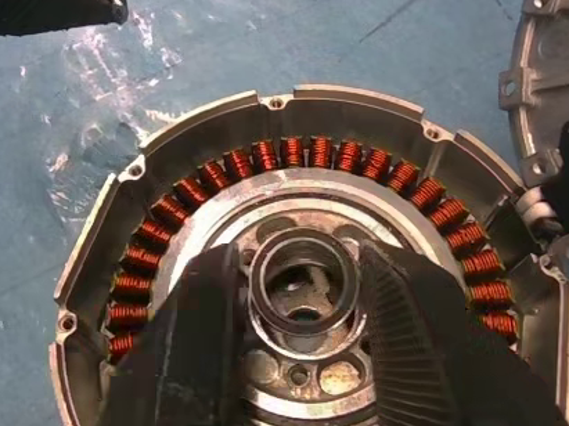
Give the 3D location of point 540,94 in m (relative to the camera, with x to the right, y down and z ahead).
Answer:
(0.050, -0.023, 0.111)

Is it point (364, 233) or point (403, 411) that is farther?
point (364, 233)

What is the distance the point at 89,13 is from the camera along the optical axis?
109 mm

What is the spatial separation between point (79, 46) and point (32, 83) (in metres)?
0.020

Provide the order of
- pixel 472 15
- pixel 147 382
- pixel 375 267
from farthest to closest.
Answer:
pixel 472 15 > pixel 375 267 > pixel 147 382

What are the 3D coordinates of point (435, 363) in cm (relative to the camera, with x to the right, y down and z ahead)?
(1.8, 1.8, 6.8)

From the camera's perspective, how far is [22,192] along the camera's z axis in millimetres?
156

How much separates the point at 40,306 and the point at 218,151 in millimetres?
65

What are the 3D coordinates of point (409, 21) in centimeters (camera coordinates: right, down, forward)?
(4.0, -6.2, 18.0)

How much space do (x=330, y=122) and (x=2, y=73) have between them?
0.119 m

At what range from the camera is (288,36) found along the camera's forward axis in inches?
7.04

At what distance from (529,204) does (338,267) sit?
3.9cm

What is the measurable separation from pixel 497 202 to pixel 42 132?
0.131 m

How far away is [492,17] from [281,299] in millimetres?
125

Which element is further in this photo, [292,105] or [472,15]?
[472,15]

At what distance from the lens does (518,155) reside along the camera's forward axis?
0.373 feet

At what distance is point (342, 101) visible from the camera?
0.123 meters

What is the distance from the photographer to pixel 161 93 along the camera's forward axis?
170mm

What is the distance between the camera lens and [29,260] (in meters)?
0.147

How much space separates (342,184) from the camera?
12.1 centimetres

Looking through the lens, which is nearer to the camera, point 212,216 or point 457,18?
point 212,216

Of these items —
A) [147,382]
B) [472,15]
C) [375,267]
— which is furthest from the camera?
[472,15]

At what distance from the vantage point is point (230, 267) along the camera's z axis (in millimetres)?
88
